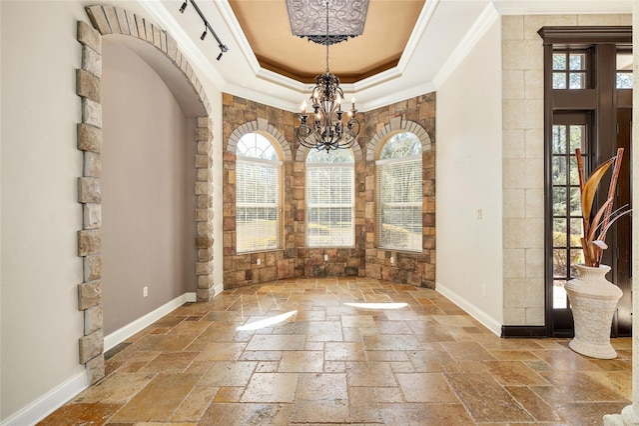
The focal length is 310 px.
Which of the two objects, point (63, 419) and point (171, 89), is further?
point (171, 89)

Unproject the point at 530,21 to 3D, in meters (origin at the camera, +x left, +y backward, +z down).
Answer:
(-1.94, -2.84, -1.75)

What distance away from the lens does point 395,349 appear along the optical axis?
2615mm

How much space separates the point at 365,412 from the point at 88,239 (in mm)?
2082

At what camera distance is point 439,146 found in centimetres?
450

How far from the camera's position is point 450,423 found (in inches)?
67.1

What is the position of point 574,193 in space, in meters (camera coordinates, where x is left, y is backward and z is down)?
(-2.37, -2.87, -0.18)

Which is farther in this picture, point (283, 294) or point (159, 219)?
point (283, 294)

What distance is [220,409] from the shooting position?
1.84 meters

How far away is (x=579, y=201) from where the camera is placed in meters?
2.88

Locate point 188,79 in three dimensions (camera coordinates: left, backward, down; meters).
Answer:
(1.48, -3.49, -1.50)

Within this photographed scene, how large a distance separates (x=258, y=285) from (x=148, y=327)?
1920mm

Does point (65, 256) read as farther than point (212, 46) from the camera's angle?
No

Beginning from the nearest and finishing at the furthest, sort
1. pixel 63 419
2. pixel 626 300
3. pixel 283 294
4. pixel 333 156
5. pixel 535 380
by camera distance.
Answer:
pixel 63 419 < pixel 535 380 < pixel 626 300 < pixel 283 294 < pixel 333 156

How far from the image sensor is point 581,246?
2820mm

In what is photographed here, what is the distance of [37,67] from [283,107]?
12.6 ft

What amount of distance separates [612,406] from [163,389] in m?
2.78

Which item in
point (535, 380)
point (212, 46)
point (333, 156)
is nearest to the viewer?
point (535, 380)

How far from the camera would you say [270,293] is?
4422mm

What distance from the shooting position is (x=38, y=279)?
176 centimetres

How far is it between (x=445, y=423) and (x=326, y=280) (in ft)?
11.8

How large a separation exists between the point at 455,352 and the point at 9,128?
330cm

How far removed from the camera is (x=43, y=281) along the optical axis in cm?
179
